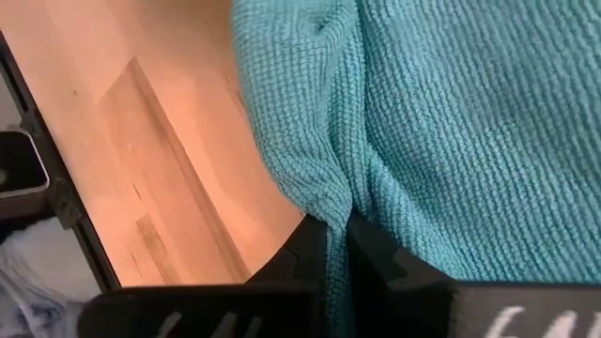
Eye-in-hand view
how far from the teal towel @ <335, 199> are the gripper tips right now
Measure in centimeters. Digits only. Answer: 1.3
